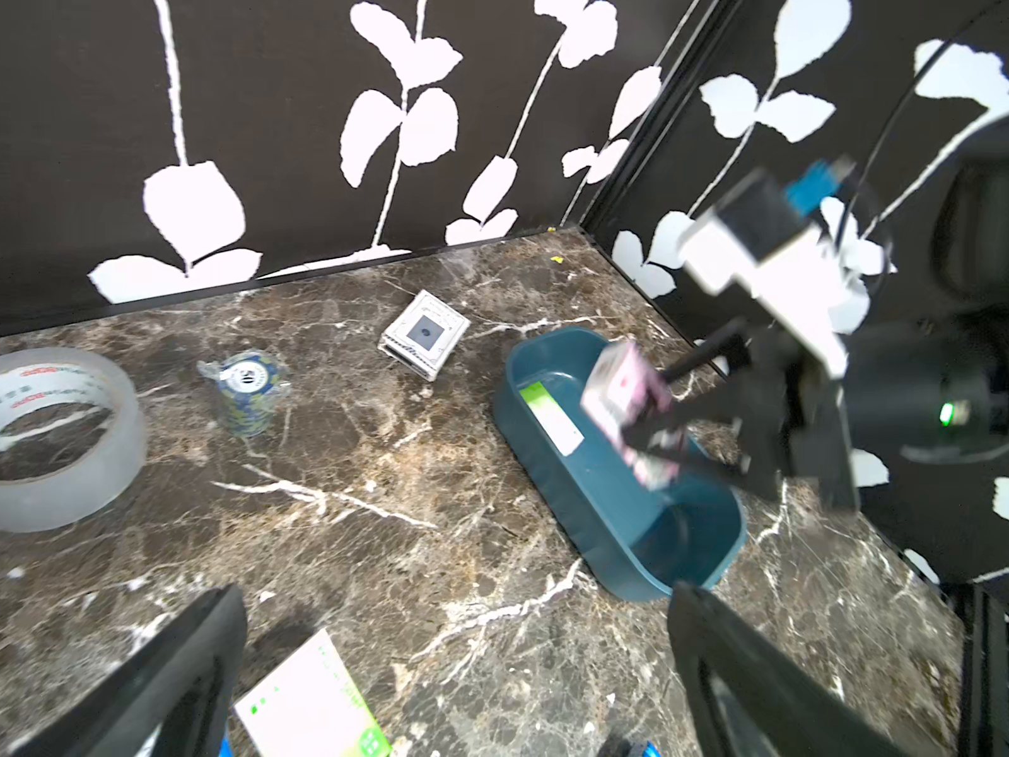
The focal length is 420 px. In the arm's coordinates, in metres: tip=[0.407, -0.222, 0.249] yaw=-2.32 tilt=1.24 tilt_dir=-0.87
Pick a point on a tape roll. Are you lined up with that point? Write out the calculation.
Tape roll: pixel (26, 438)
Where the gripper would land, going straight down: (342, 714)
Gap right in the picture ≈ -0.232 m
Gap up in the picture ≈ 0.132 m
Picture right, in the arm's axes = (cos(yaw), sin(yaw)) = (cos(-2.32), sin(-2.32)) = (-0.681, -0.732)
Picture up, in the arm's axes = (-sin(yaw), cos(yaw)) = (0.732, -0.681)
Move = gap right × picture right + gap up × picture up = -0.232 × (-0.681, -0.732) + 0.132 × (0.732, -0.681) = (0.255, 0.080) m
Target = tip + move = (0.407, -0.222) + (0.255, 0.080) = (0.662, -0.142) m
Length of the move = √(0.255² + 0.080²) = 0.267 m
Lined up (within 0.02 m)? 0.267 ≥ 0.02, so no
